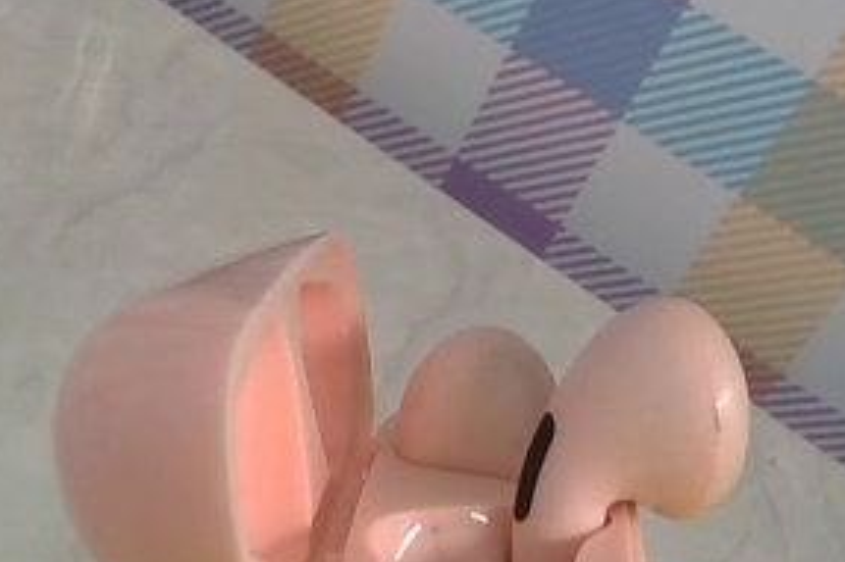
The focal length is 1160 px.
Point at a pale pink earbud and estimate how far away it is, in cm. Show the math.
Pixel: (646, 425)
Opposite edges: (518, 490), (741, 370)
Size in pixels = sqrt((741 - 518)^2 + (490 - 370)^2) = 253 px
Real size: about 1.7 cm
Distance = focal length * real size / size in pixels = 1160 * 1.7 / 253 = 7.8 cm
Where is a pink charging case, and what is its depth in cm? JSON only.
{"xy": [239, 498], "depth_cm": 6.5}
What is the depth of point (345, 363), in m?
0.090
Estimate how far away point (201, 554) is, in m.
0.065
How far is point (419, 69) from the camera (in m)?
0.798
